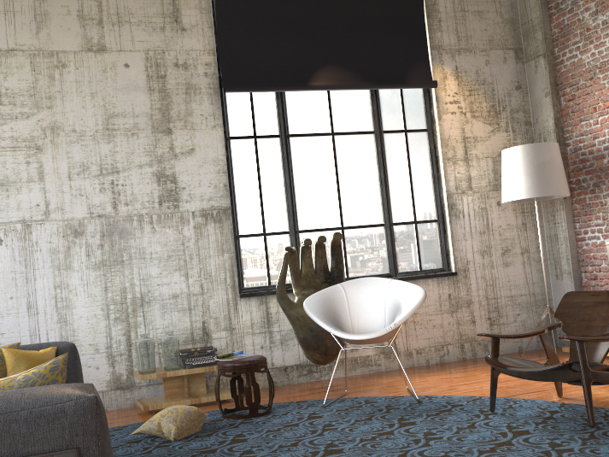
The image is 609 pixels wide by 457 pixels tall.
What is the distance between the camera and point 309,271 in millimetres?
7504

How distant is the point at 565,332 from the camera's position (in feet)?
18.7

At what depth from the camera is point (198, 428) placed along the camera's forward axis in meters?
5.71

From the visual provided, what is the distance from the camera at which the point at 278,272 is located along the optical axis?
26.1 feet

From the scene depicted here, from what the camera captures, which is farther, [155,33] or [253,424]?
[155,33]

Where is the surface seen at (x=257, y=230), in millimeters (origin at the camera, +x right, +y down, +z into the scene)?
(-495, 18, 7923)

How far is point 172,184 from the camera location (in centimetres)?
754

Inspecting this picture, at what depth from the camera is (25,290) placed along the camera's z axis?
6.96 m

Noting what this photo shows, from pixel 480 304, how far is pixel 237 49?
390cm

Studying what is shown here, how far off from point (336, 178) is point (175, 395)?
2914mm

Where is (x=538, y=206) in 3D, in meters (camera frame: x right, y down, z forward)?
(2.72, -0.26, 9.03)

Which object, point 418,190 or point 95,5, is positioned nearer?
point 95,5

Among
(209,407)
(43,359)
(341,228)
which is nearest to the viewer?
(43,359)

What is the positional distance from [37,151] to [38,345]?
9.63 ft

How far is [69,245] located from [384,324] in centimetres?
306

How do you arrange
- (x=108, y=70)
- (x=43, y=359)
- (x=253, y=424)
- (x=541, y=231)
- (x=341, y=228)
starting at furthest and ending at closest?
1. (x=541, y=231)
2. (x=341, y=228)
3. (x=108, y=70)
4. (x=253, y=424)
5. (x=43, y=359)

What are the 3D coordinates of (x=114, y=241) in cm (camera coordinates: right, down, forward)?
(-185, 13, 729)

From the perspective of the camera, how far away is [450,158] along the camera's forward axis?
8686 mm

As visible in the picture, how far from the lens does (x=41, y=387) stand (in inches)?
95.1

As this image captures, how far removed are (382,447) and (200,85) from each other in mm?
4406

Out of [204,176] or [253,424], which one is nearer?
[253,424]

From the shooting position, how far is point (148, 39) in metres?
7.59

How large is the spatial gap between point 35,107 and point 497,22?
17.6ft
